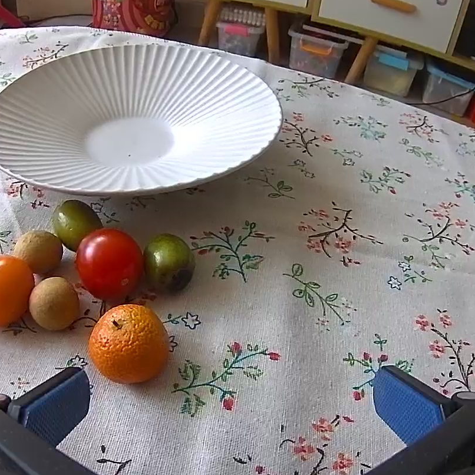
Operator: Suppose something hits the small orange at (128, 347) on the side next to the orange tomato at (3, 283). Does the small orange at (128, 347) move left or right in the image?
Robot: right
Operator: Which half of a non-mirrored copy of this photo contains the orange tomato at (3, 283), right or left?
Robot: left
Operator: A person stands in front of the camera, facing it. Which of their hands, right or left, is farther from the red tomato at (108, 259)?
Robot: left
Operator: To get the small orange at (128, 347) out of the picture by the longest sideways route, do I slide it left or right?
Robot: right
